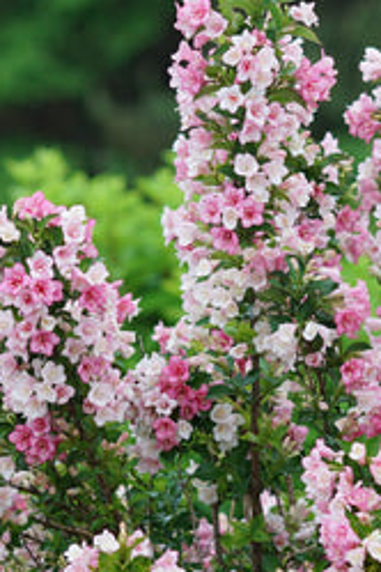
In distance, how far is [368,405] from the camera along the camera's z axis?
3.10 m

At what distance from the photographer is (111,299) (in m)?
2.89

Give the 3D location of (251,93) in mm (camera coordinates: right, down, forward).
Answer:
(109, -345, 2890)

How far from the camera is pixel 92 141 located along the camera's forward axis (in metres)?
15.6

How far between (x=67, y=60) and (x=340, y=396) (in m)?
12.4

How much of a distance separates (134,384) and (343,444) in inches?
16.1

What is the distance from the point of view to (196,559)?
11.0 ft

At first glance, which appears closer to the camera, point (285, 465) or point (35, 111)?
point (285, 465)

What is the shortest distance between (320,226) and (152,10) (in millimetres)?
12129

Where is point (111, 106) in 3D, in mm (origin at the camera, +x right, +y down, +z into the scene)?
(-705, -1595, 14437)

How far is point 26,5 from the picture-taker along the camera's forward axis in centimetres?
1527

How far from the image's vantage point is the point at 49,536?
3293 millimetres

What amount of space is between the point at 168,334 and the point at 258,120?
55 centimetres

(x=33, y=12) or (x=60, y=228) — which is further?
(x=33, y=12)

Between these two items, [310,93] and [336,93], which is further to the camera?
[336,93]

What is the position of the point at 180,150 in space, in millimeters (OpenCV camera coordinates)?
(-19, -253, 3022)

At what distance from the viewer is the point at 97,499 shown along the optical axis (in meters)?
3.12

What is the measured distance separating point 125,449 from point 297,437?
0.35 meters

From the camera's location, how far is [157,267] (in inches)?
212

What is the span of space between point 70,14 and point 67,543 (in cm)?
1229

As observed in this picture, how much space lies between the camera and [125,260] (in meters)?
5.36
